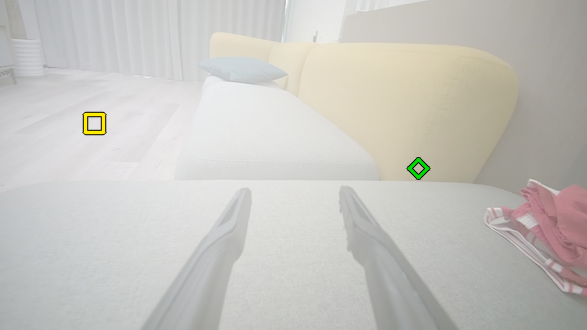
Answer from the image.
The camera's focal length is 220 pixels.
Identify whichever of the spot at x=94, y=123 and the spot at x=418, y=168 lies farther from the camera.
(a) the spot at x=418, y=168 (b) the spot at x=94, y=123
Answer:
b
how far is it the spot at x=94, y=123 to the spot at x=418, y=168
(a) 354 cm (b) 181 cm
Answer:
b
